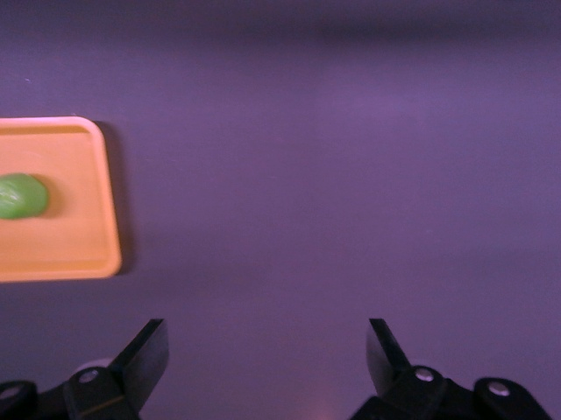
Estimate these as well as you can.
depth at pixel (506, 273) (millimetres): 622
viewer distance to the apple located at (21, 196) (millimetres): 496
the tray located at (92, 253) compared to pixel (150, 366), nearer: pixel (150, 366)
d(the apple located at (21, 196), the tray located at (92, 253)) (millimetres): 140
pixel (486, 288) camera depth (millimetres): 627
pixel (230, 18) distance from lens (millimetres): 509
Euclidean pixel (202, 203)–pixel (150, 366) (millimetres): 453
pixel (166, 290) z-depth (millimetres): 602
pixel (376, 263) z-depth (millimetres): 607
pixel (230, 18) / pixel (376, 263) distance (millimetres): 468
